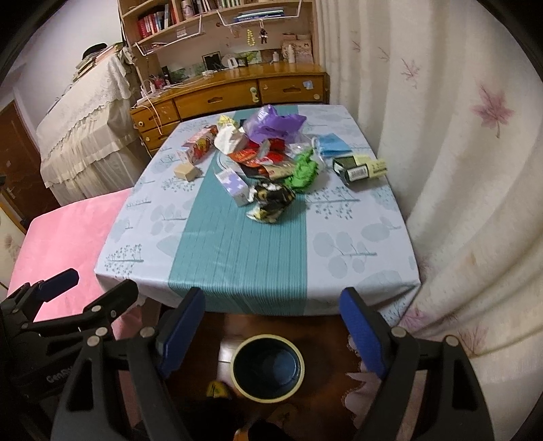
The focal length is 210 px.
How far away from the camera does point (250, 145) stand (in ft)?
1.554

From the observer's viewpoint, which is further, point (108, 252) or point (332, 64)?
point (332, 64)

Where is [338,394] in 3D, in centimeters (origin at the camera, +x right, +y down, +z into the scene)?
(27.4, 66.7, 64.3)

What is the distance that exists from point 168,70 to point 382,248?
1.719 meters

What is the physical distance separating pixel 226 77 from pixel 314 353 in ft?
4.667

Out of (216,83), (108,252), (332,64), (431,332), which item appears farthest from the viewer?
(216,83)

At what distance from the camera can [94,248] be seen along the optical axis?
55.5 cm

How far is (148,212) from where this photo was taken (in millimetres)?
420

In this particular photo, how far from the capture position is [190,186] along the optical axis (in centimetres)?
44.7

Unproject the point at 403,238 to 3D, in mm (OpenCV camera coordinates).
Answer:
(226, 7, 312)

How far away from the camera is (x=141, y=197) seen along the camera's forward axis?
456 millimetres

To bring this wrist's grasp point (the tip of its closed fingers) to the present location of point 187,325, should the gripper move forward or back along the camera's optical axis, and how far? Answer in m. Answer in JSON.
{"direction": "back", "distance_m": 0.036}

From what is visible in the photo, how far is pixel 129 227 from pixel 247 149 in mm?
338

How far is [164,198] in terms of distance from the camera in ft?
1.440

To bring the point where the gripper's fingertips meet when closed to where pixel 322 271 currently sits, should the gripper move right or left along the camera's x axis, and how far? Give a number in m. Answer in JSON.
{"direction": "right", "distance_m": 0.073}

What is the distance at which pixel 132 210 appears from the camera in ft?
1.427

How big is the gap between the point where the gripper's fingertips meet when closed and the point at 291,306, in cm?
22.9

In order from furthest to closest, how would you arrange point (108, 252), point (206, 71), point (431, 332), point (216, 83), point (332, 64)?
point (206, 71)
point (216, 83)
point (332, 64)
point (108, 252)
point (431, 332)

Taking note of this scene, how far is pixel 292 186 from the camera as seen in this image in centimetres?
37.5

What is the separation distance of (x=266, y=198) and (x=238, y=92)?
2.940 ft

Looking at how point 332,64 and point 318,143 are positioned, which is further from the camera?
point 332,64

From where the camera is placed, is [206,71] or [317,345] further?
[206,71]

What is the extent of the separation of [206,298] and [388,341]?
317mm

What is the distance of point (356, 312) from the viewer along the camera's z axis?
3.95 inches

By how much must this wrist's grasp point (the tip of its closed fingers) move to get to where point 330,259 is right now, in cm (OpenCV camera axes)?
(8.7, 0.3, 18.1)

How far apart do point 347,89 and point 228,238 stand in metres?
0.697

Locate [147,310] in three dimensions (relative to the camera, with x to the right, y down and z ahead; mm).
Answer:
(-420, 256, 572)
